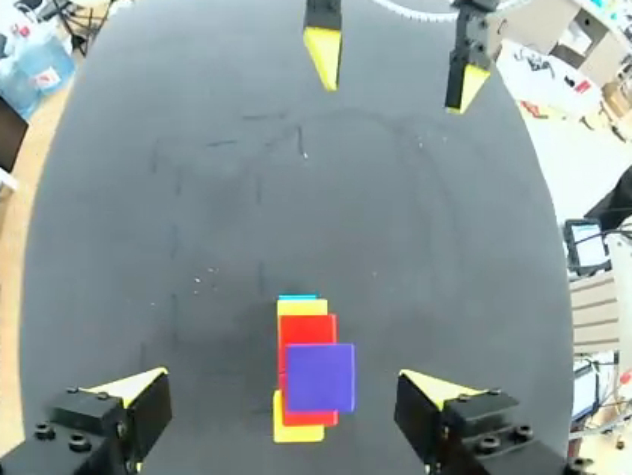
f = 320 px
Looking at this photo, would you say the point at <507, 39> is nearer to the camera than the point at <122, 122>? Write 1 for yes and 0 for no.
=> 0
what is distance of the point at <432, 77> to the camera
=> about 38.9 cm
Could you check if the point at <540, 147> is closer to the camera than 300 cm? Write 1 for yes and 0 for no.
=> 1
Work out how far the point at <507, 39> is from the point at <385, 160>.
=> about 185.6 cm
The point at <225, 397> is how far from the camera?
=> about 25.0 cm
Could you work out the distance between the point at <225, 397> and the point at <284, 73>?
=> about 37.5 cm
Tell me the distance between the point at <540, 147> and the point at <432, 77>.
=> about 153.6 cm
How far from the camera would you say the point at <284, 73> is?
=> about 36.6 cm
